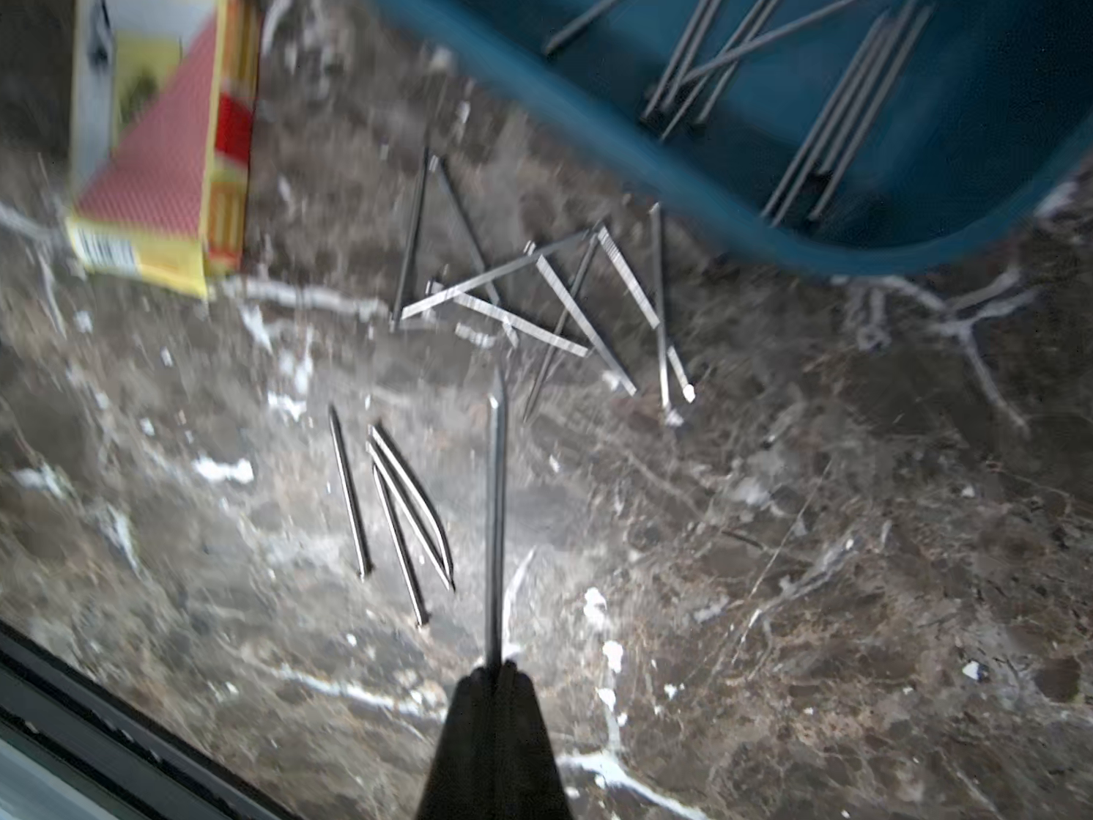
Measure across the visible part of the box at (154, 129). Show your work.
True size ≈ 7.0 cm
Opposite edges: (71, 125), (251, 134)
Apparent size = √((251 - 71)² + (134 - 125)²) = 180 px
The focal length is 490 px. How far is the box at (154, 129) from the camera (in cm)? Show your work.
Distance from the camera = focal length · true size / apparent size = 490 · 7.0 / 180 = 19.1 cm
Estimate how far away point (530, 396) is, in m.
0.205
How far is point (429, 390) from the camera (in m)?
0.212
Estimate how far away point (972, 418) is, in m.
0.183
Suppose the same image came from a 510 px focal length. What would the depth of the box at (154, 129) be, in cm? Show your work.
Distance from the camera = focal length · true size / apparent size = 510 · 7.0 / 180 = 19.8 cm
